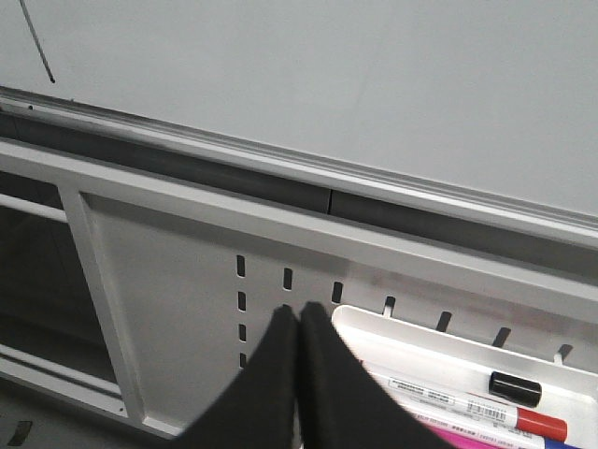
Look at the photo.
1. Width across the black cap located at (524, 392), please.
roughly 1.7 centimetres
